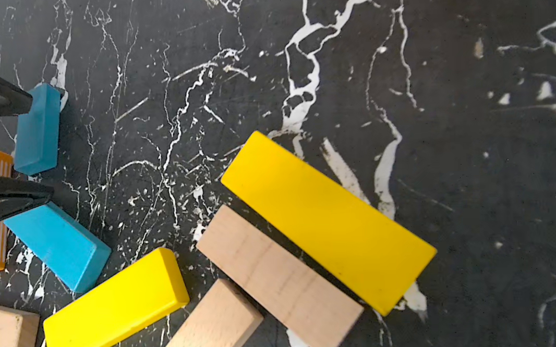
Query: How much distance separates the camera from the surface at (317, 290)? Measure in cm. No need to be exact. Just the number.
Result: 15
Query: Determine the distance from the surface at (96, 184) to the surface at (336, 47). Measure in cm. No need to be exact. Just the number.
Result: 16
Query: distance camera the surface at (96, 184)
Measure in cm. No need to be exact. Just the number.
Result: 22
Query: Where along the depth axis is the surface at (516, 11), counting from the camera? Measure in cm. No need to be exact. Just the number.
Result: 18
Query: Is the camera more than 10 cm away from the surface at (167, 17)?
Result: Yes
